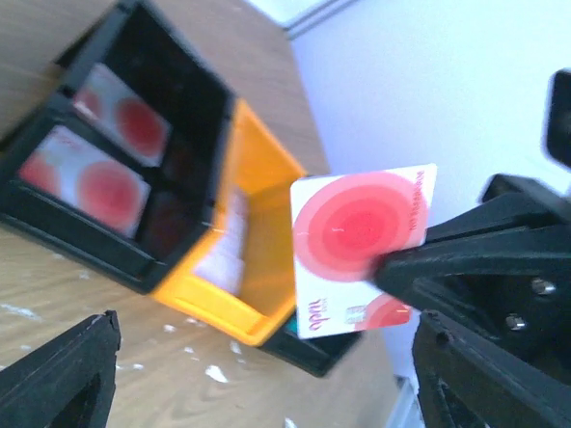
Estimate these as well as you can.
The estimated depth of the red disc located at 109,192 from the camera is 279 mm.
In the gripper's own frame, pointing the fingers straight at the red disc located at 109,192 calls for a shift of 113 mm left and 43 mm down.
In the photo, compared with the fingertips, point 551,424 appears lower.
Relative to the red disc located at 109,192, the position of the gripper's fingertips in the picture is lower.
